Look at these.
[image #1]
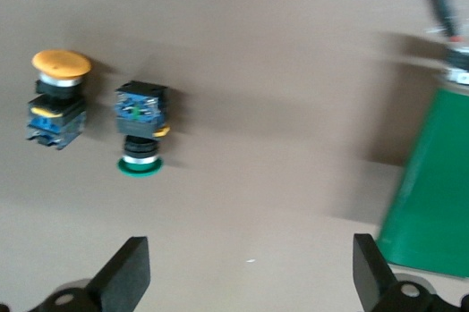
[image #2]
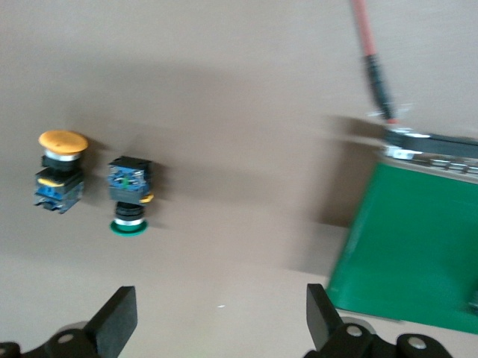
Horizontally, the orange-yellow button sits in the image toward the left.
